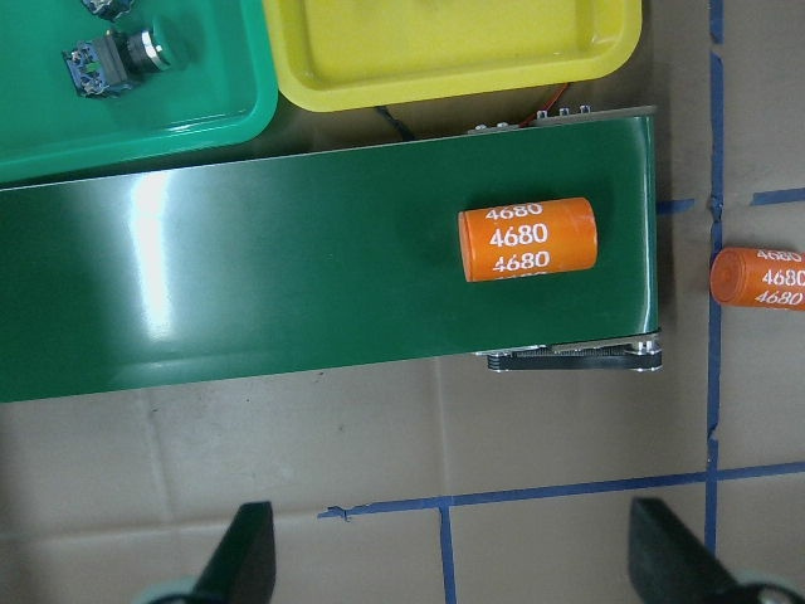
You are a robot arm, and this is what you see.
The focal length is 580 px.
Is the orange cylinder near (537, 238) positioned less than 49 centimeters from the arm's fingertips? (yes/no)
Yes
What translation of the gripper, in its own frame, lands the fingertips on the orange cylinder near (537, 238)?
Right 7.1 centimeters, up 7.9 centimeters and forward 21.5 centimeters
